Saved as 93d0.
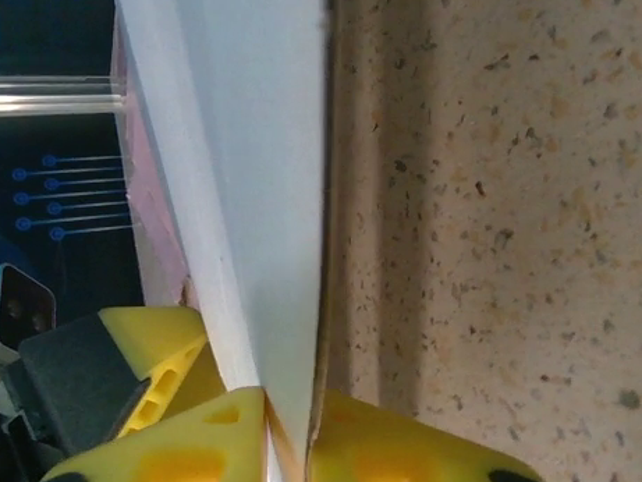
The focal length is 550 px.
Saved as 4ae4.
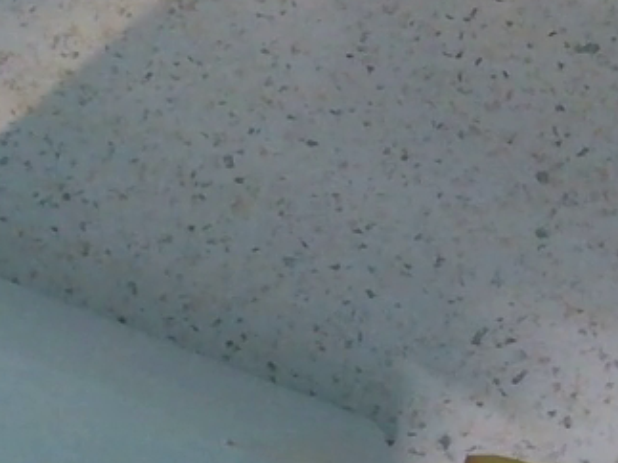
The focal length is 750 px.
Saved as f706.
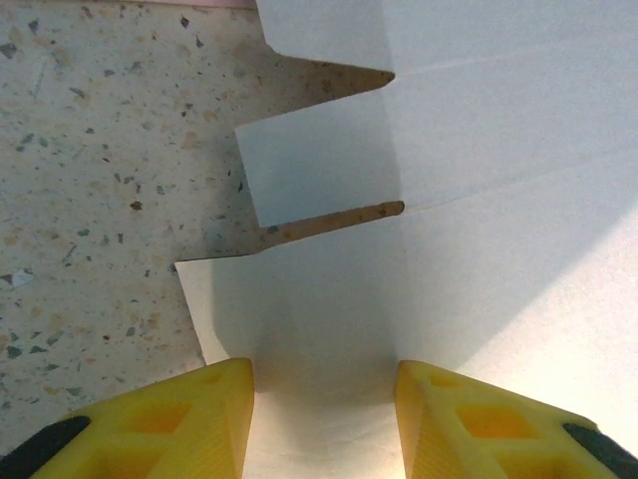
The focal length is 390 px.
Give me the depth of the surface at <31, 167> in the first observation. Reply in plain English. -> Depth: 70.2 centimeters.
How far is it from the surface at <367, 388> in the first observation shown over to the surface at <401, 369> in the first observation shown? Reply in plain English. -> Looks like 2.3 centimeters.
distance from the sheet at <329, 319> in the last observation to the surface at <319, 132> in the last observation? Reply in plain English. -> Around 5.0 centimeters.
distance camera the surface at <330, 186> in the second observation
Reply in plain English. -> 24.0 centimeters from the camera.
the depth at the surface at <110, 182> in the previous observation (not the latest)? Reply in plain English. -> Somewhere near 25.8 centimeters.
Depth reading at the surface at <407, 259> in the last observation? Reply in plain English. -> It's roughly 10.7 centimeters from the lens.
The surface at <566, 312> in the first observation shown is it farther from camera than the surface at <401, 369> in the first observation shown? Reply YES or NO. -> NO
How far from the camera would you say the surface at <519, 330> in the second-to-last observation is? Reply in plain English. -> Roughly 21.8 centimeters from the viewpoint.
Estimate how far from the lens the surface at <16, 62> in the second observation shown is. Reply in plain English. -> Maybe 27.6 centimeters.
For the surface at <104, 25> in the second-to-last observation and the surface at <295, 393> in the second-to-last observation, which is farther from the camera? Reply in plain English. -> That would be the surface at <104, 25> in the second-to-last observation.
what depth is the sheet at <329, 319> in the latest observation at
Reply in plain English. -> Around 10.4 centimeters.
